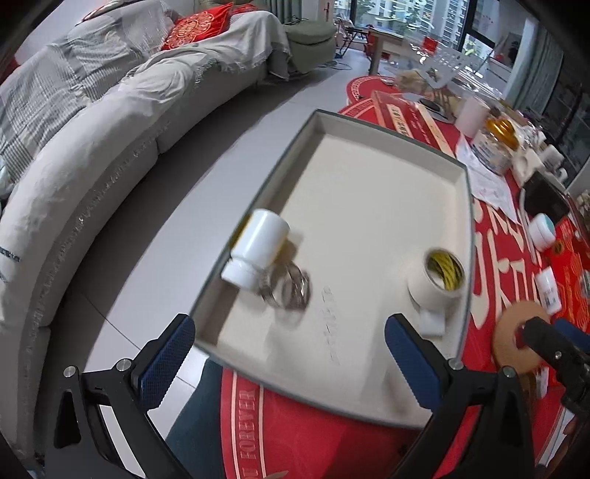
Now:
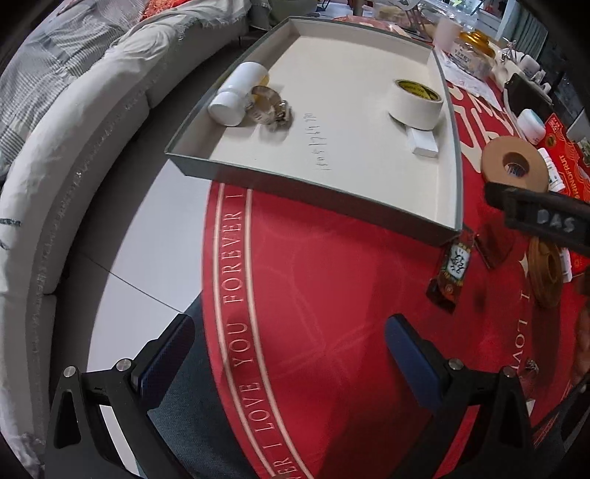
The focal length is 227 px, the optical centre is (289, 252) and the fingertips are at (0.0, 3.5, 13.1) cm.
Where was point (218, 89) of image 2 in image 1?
[232, 249]
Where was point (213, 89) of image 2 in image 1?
[227, 246]
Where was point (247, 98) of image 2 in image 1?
[263, 273]
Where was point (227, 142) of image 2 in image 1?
[238, 314]
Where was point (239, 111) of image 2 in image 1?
[254, 290]
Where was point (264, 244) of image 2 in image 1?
[275, 421]
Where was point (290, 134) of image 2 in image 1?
[305, 317]
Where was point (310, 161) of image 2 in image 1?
[323, 355]
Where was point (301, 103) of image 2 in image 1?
[320, 265]
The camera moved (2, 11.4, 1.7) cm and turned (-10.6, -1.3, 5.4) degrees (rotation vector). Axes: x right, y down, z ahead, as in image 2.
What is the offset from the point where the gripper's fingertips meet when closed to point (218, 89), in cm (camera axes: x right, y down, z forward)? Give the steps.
In image 1: (232, 249)
Lens distortion: too large to triangulate
Depth ≈ 15.3 cm
Right of the camera ≈ -6.2 cm
Down from the camera ≈ -14.1 cm
Offset = (right, down, depth) - fingertips = (-6.2, -14.1, 15.3) - (0.0, 3.5, 13.1) = (-6.2, -17.6, 2.2) cm
Between the fingers? no
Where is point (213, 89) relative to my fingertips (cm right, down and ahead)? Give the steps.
In image 1: (227, 246)
Lens distortion: too large to triangulate
Depth ≈ 15.2 cm
Right of the camera ≈ -6.6 cm
Down from the camera ≈ -14.1 cm
Offset = (right, down, depth) - fingertips = (-6.6, -14.1, 15.2) - (0.0, 3.5, 13.1) = (-6.6, -17.6, 2.1) cm
Between the fingers? no
